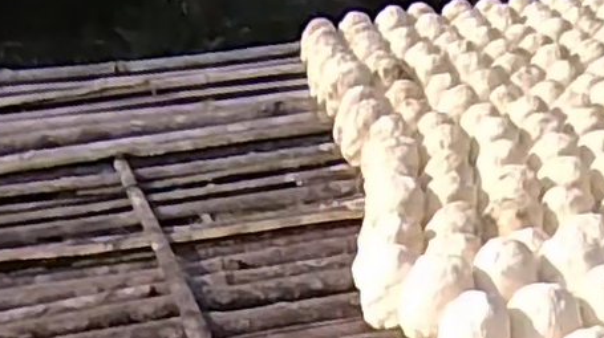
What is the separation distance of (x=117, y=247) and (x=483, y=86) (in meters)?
0.645

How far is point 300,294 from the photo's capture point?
1.063 meters

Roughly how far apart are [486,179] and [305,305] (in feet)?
0.984

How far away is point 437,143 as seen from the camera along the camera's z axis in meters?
1.230

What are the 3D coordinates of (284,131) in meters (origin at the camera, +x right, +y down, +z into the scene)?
(-0.030, -0.064, 1.511)

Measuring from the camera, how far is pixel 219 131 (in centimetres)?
151.5

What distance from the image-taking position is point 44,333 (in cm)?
101.5

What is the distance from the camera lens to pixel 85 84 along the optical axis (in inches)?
69.17

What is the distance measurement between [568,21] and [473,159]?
62.3 cm

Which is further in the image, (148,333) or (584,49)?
(584,49)

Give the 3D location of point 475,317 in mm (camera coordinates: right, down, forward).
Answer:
(171, 146, 822)

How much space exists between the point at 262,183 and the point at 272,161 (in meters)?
0.102

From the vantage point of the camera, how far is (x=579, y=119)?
49.06 inches

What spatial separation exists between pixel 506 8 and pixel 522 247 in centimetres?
95.1

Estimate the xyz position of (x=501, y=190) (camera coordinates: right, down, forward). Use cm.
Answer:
(25.3, 2.8, 107.5)

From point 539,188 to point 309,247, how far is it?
1.031 ft

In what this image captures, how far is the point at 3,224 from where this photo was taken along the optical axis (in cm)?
126.8

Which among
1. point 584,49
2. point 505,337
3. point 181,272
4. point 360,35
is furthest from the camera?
point 360,35

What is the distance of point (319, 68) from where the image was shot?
5.210ft

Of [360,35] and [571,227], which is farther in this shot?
[360,35]

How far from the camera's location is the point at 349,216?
1.230m

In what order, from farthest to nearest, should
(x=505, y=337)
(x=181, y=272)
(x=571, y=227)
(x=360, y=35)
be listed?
1. (x=360, y=35)
2. (x=181, y=272)
3. (x=571, y=227)
4. (x=505, y=337)

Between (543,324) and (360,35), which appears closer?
(543,324)
